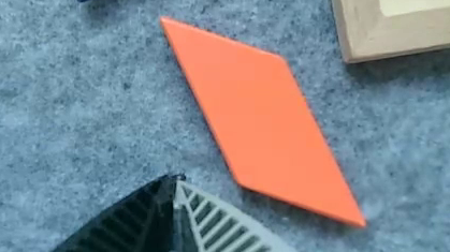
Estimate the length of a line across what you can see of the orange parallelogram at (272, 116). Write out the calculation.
Physical span ~ 2.5 cm
Endpoints: (217, 144), (305, 100)
Apparent span = sqrt((305 - 217)**2 + (144 - 100)**2) = 98 px
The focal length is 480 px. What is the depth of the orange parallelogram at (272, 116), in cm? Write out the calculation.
Depth = focal length * physical span / apparent span = 480 * 2.5 / 98 = 12.2 cm
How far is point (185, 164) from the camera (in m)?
0.132
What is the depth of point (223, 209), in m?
0.109
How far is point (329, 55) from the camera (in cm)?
13.2
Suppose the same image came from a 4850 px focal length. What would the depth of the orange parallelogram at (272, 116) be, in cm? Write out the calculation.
Depth = focal length * physical span / apparent span = 4850 * 2.5 / 98 = 123.7 cm
